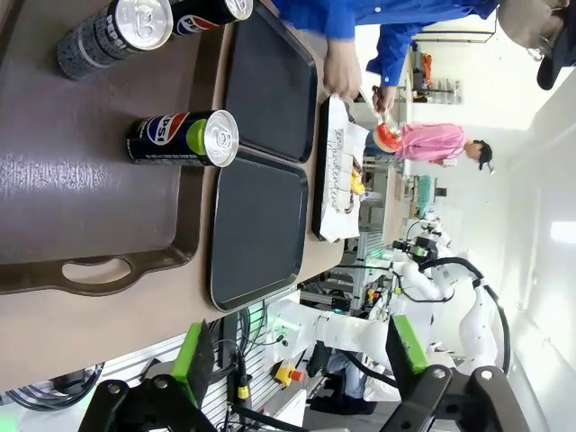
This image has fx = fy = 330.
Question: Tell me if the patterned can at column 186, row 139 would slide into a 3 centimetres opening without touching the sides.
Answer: No.

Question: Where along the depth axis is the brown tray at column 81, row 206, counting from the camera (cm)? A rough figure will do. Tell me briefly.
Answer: It's 28 centimetres away.

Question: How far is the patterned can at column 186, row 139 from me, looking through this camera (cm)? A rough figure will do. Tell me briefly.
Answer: That's 27 centimetres.

